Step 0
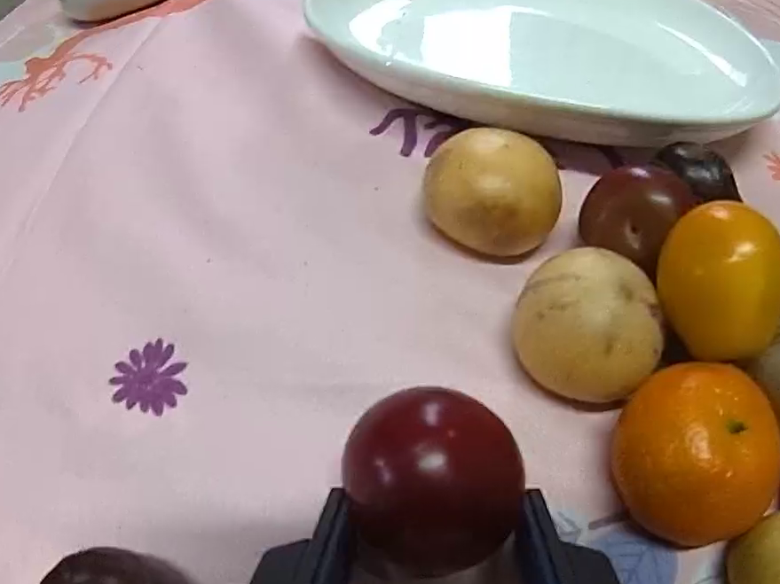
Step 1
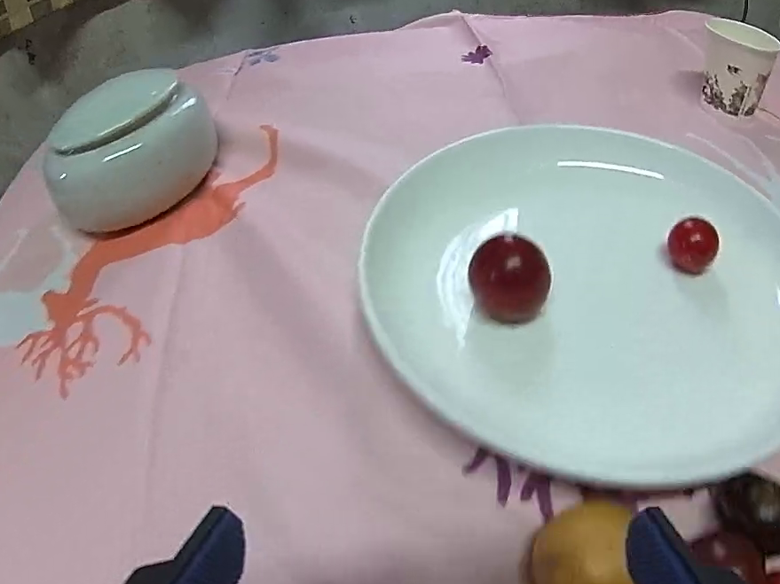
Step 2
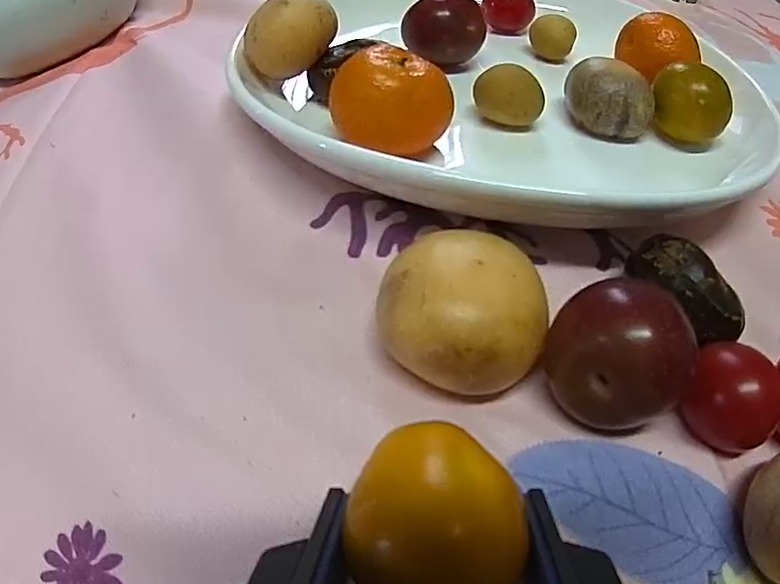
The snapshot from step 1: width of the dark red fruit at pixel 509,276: 4.0 centimeters
